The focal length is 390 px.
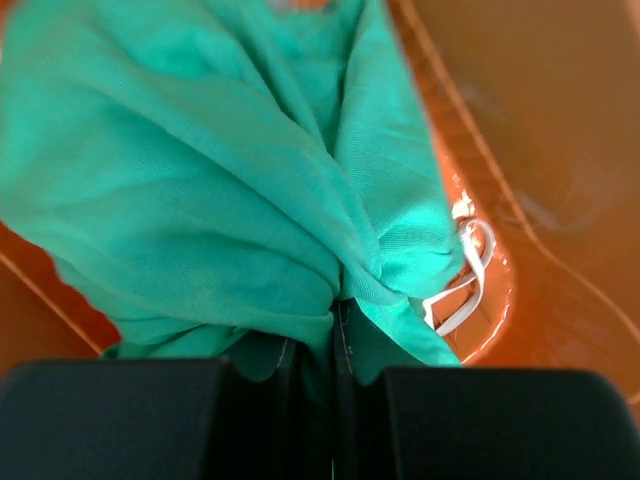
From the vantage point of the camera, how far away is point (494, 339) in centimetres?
29.5

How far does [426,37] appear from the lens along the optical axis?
215mm

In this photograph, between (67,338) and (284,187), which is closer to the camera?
(284,187)

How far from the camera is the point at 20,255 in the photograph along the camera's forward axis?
0.203 meters

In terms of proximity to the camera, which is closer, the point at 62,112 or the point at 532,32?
the point at 62,112

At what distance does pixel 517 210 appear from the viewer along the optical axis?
242mm

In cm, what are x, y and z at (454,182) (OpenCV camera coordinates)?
(9.2, -4.3, 26.8)

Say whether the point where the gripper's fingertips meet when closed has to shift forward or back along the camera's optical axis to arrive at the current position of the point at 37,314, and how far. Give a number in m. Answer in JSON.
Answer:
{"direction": "forward", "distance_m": 0.045}

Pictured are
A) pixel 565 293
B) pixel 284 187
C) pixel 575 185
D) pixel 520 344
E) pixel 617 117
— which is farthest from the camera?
pixel 520 344

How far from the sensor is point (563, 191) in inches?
7.78

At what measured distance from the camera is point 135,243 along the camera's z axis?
10.6 cm

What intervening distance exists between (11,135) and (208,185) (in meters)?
0.059

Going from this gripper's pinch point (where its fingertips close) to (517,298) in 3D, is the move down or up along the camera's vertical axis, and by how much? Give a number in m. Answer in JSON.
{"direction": "down", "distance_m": 0.022}

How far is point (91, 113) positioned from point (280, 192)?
5.9cm

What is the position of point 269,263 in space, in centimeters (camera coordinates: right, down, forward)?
(-1.4, 0.5, 10.4)

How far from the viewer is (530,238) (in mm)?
249

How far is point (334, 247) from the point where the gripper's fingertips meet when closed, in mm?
51

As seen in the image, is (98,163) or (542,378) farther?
(98,163)

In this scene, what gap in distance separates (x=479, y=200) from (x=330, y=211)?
201 millimetres

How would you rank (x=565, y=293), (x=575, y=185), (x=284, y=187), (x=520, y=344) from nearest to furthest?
(x=284, y=187), (x=575, y=185), (x=565, y=293), (x=520, y=344)

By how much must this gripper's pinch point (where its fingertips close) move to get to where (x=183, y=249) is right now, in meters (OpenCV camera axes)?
(-0.036, -0.016, -0.044)

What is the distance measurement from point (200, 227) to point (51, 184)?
4.4cm

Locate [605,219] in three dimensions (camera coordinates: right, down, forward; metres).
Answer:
(0.136, -0.012, 0.184)

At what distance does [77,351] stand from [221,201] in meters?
0.156

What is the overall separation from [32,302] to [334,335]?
0.180 metres

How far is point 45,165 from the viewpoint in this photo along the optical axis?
109 millimetres

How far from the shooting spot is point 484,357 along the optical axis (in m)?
0.295
